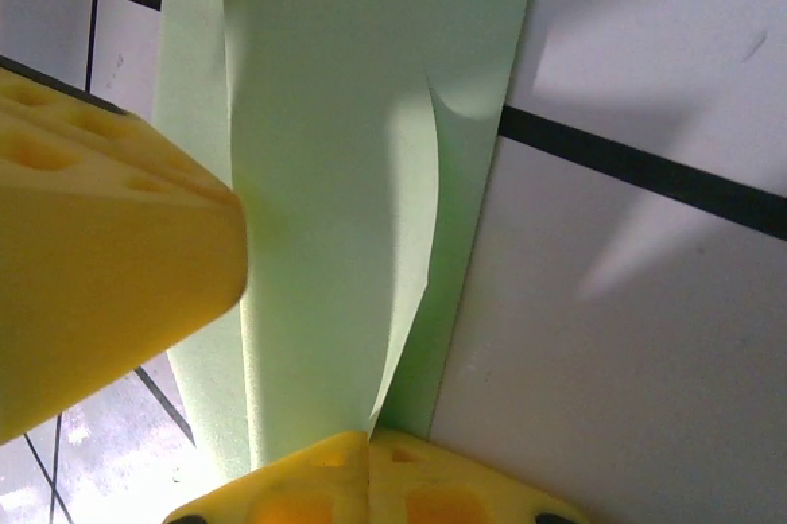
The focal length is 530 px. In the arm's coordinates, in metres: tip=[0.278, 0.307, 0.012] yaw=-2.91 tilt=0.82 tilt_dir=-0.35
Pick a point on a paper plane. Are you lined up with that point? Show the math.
Paper plane: pixel (329, 202)
Going straight down, the gripper lands at: (377, 454)
Gap right in the picture ≈ -0.009 m
Gap up in the picture ≈ 0.045 m
Picture right, in the arm's axes = (cos(yaw), sin(yaw)) = (cos(-2.91), sin(-2.91)) = (-0.973, -0.230)
Picture up, in the arm's axes = (-sin(yaw), cos(yaw)) = (0.230, -0.973)
Move = gap right × picture right + gap up × picture up = -0.009 × (-0.973, -0.230) + 0.045 × (0.230, -0.973) = (0.019, -0.042) m
Goal = tip + move = (0.278, 0.307) + (0.019, -0.042) = (0.297, 0.265) m
Length of the move = √(0.019² + (-0.042)²) = 0.046 m
Lined up (within 0.02 m)? 0.046 ≥ 0.02, so no
